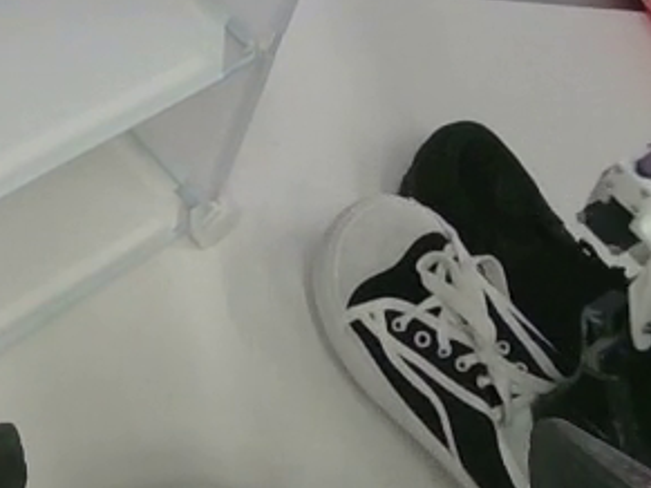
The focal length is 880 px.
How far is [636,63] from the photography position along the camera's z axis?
2.646 feet

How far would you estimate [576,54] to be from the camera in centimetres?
78.2

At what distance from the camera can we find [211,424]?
497mm

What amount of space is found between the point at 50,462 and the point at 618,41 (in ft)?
2.035

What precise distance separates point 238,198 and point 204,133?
0.281ft

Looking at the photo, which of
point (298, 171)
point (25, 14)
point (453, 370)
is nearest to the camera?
point (25, 14)

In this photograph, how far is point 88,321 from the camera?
50.2 cm

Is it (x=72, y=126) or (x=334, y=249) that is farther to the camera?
(x=334, y=249)

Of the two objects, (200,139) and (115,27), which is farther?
(200,139)

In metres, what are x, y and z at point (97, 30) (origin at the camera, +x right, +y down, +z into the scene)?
(-0.108, -0.100, 0.416)

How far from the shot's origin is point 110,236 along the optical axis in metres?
0.523

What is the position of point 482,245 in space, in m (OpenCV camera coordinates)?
(0.099, 0.002, 0.563)

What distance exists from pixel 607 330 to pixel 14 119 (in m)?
0.272

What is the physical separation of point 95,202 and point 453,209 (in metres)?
0.229

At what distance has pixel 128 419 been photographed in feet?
1.579

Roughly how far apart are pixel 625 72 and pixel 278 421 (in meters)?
0.477

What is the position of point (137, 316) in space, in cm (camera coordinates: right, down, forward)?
(-11.2, 4.4, 51.5)

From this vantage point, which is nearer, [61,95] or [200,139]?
[61,95]

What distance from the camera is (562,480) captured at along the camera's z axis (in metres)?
0.128

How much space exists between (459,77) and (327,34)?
11.2 centimetres

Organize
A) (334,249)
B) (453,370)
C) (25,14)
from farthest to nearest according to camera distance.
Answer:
(334,249) → (453,370) → (25,14)

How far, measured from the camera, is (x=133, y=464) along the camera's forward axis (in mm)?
470

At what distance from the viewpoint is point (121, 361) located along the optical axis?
1.632ft
